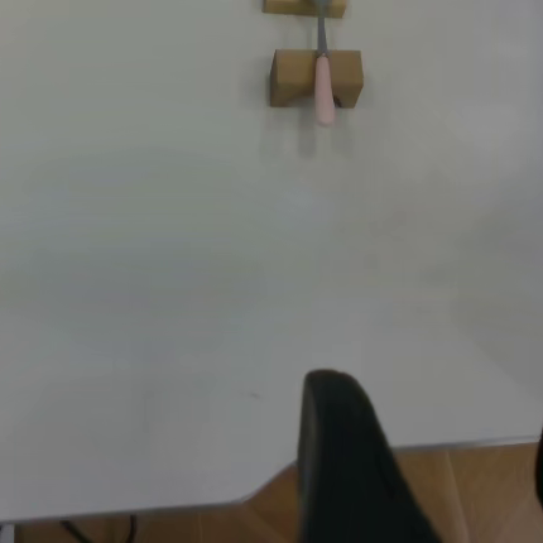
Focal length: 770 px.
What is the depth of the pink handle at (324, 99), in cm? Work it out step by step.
True span ≈ 4.7 cm
Opposite edges: (324, 54), (324, 125)
Apparent span = 125 - 54 = 71 px
Distance from the camera = focal length * true span / apparent span = 770 * 4.7 / 71 = 51.0 cm
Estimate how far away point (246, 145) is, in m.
0.536
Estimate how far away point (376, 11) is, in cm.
58.5
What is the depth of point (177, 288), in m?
0.491
